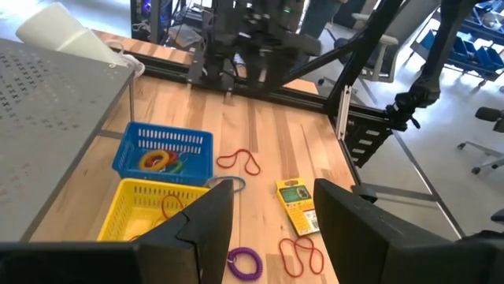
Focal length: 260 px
(1) Taking x to grow rightward, would the offset dx = x_object - x_centre for the yellow basket at (135, 214) be negative or positive?
Solution: negative
(2) Someone sees this photo directly on a screen. Which half, right or left, should they look at to find the part of the yellow basket at (135, 214)?
Solution: left
(3) Which image direction, left or right, takes a centred tool toward the blue basket at (147, 137)?
Solution: left
